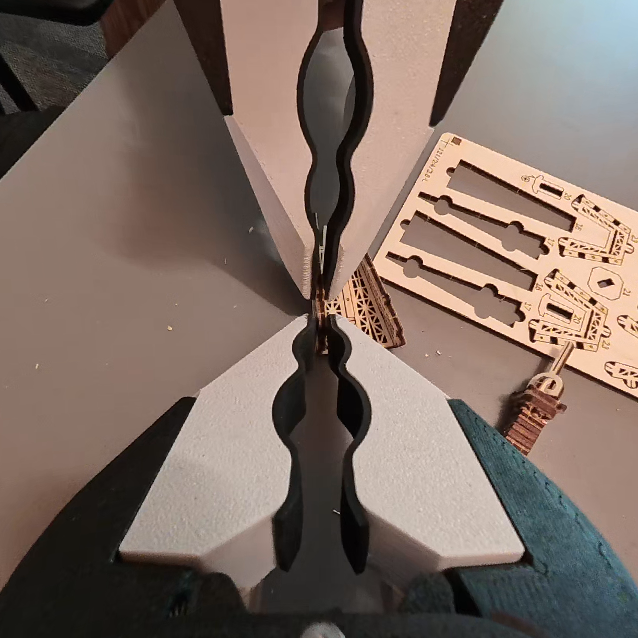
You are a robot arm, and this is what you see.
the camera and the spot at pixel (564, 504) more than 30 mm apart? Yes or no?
Yes.
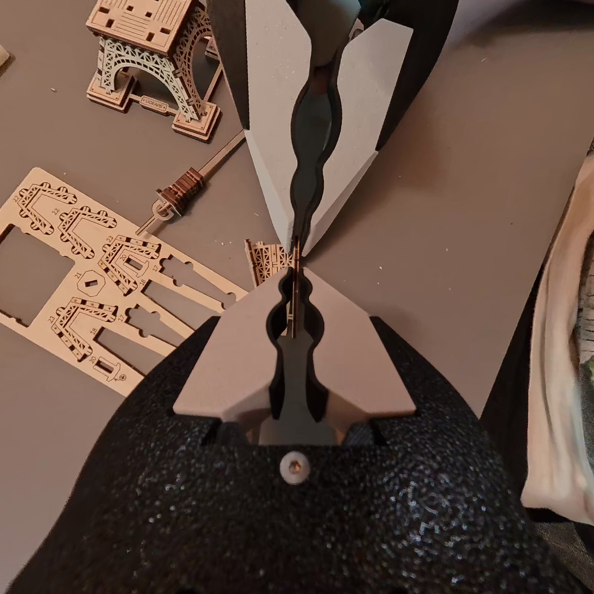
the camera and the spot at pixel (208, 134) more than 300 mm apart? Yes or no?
No.
